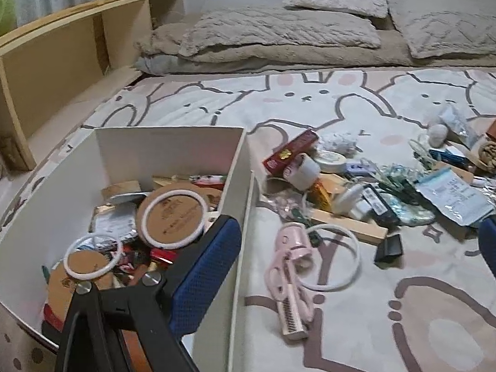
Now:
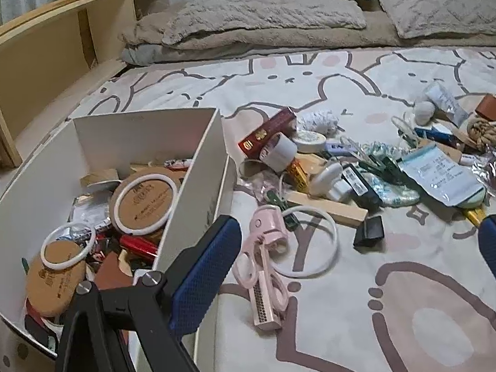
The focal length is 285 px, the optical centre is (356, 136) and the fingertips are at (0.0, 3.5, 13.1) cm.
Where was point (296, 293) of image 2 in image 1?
[321, 305]
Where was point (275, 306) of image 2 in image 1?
[303, 317]
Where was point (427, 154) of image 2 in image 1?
[442, 176]
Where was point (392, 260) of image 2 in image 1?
[410, 275]
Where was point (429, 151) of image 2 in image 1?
[444, 173]
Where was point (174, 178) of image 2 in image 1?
[203, 195]
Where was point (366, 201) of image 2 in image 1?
[385, 220]
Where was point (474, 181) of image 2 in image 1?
[485, 203]
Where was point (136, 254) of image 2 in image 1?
[165, 267]
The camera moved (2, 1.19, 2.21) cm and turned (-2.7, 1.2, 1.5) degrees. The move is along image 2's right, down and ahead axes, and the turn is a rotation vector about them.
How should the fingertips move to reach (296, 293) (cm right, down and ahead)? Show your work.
In image 1: (321, 305)
Lens distortion: too large to triangulate
Estimated depth ≈ 23.5 cm
Right of the camera ≈ -5.7 cm
Down from the camera ≈ 14.8 cm
From the fingertips = (right, down, depth) − fingertips = (-5.7, 14.8, 23.5) − (0.0, 3.5, 13.1) = (-5.7, 11.3, 10.4) cm
Between the fingers? no
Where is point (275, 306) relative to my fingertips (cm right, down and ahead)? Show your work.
In image 1: (303, 317)
Lens distortion: too large to triangulate
Estimated depth ≈ 20.9 cm
Right of the camera ≈ -7.1 cm
Down from the camera ≈ 14.8 cm
From the fingertips = (right, down, depth) − fingertips = (-7.1, 14.8, 20.9) − (0.0, 3.5, 13.1) = (-7.1, 11.3, 7.8) cm
Between the fingers? no
